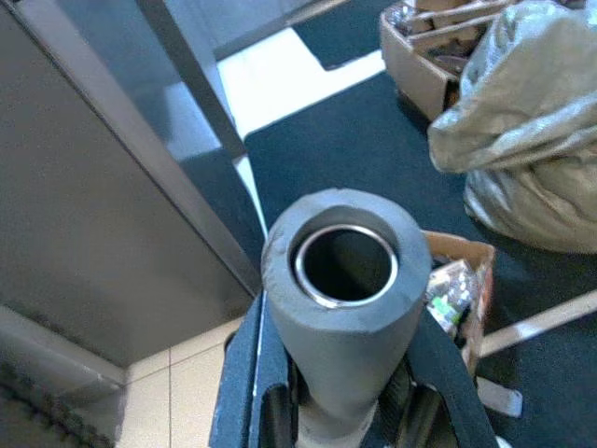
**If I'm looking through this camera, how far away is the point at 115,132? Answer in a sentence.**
I'd estimate 25.6 inches.

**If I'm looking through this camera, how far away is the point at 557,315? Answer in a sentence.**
I'd estimate 32.8 inches.

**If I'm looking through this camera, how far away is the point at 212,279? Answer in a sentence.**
I'd estimate 37.6 inches.

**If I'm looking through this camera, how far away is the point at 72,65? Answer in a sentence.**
I'd estimate 22.3 inches.

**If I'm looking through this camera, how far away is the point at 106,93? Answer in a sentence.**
I'd estimate 23.9 inches.

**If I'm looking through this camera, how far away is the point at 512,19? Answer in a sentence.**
I'd estimate 30.7 inches.

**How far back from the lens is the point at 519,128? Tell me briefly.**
Somewhere near 28.1 inches.

